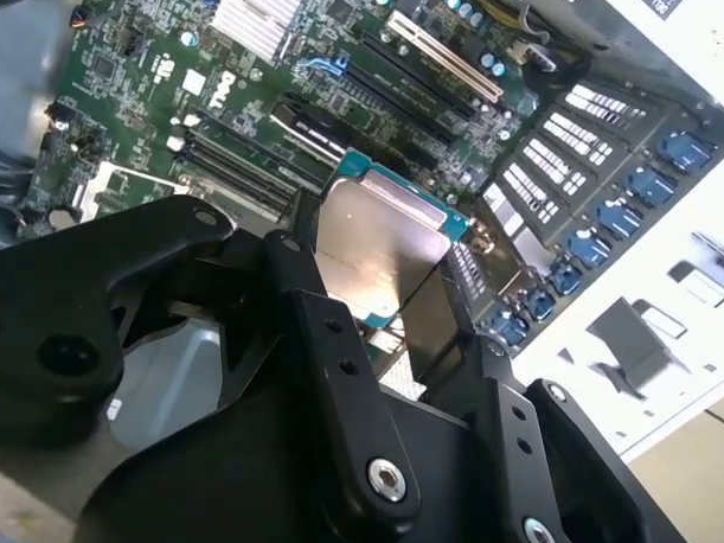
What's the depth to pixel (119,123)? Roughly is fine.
Pixel (119,123) sits about 13 in away.
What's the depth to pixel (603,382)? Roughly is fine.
Pixel (603,382) sits about 19 in away.
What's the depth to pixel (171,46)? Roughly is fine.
Pixel (171,46) sits about 12 in away.
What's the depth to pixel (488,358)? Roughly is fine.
Pixel (488,358) sits about 4 in away.
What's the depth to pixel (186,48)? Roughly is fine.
Pixel (186,48) sits about 12 in away.
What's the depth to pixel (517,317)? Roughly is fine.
Pixel (517,317) sits about 11 in away.
